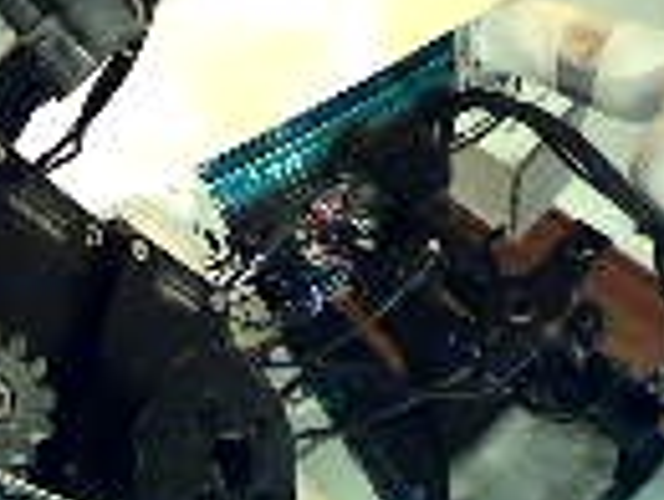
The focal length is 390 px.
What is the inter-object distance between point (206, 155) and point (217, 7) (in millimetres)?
115

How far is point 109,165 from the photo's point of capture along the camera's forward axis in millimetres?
245

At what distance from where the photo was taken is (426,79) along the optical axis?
0.414 meters

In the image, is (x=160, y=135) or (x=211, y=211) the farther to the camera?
(x=211, y=211)

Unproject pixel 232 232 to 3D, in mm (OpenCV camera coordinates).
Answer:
(-103, -15, 420)

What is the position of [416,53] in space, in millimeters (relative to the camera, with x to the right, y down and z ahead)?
(97, -196, 376)

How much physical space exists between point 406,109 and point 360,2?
19.1cm

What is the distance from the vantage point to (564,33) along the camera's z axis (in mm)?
325

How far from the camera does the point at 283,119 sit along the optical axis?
0.294 meters

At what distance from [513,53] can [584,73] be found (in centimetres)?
8.6

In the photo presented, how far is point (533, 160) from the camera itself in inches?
43.58

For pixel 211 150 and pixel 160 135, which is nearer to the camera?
pixel 160 135

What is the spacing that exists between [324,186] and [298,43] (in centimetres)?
21.2

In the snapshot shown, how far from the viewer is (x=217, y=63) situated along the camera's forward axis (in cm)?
23.1

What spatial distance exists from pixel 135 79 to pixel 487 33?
1.239 ft

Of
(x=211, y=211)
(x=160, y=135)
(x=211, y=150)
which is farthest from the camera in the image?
(x=211, y=211)

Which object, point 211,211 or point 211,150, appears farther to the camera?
point 211,211

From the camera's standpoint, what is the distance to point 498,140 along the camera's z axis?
117.1cm

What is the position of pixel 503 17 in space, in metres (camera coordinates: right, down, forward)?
(0.201, -0.226, 0.363)

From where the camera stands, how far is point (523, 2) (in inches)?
13.93

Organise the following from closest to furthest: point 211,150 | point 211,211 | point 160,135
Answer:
point 160,135 → point 211,150 → point 211,211

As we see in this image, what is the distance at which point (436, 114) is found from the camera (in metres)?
0.470

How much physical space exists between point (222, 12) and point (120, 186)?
0.149 meters
